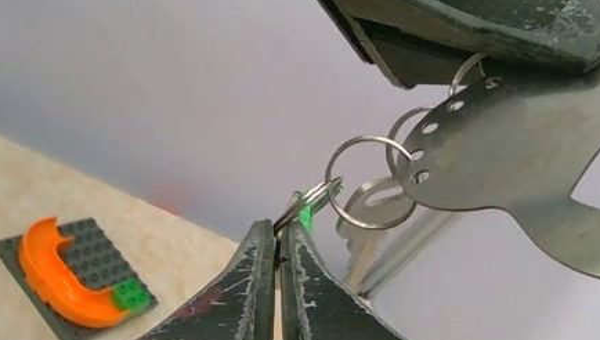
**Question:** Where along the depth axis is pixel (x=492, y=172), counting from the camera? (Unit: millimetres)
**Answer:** Around 125 millimetres.

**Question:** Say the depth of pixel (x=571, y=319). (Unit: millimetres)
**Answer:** I'd say 762 millimetres.

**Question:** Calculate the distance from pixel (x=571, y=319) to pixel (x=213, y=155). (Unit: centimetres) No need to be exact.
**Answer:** About 52 centimetres.

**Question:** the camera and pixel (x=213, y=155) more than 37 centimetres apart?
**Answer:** yes

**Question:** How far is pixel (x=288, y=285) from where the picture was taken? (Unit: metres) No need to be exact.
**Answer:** I'd say 0.11 metres.

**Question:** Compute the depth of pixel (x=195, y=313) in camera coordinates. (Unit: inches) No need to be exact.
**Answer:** Around 4 inches.

